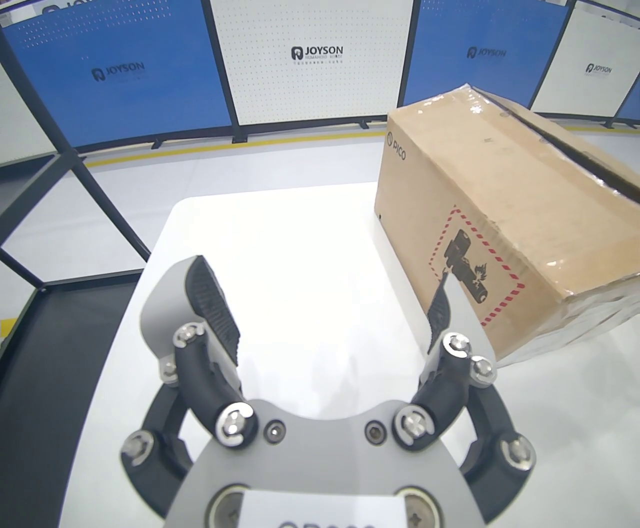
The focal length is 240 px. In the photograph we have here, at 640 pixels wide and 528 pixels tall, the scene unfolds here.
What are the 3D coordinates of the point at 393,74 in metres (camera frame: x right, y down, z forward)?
(0.581, -1.661, 2.014)

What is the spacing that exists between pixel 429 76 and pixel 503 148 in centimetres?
255.7

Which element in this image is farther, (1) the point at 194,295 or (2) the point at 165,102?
(2) the point at 165,102

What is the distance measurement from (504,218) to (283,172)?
5.998 ft

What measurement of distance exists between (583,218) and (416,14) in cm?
250.7

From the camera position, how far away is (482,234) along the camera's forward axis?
188 mm

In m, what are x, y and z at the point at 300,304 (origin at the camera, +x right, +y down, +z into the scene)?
(-0.034, 0.054, 0.321)

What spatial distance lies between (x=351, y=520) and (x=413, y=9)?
267.0cm

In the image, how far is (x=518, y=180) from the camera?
0.196 m

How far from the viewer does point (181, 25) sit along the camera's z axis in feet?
4.926

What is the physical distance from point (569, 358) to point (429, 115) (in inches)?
13.42

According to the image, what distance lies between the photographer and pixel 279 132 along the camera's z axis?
2.251 m

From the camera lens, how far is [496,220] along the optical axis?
0.577 feet

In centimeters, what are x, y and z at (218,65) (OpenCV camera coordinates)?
(-81.9, -151.1, 172.5)

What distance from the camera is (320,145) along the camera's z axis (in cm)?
209.2

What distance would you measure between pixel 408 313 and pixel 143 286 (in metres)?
0.381

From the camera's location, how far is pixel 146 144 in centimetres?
210.6

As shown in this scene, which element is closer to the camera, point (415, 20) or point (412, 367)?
point (412, 367)

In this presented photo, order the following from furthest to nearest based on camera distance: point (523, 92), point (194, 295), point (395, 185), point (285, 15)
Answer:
point (523, 92) > point (285, 15) > point (395, 185) > point (194, 295)

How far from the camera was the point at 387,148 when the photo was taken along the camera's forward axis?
1.095 ft

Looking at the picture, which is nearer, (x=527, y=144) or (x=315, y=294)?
(x=527, y=144)

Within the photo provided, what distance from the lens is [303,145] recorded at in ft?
6.894

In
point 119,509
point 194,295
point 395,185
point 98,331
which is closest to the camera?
point 194,295
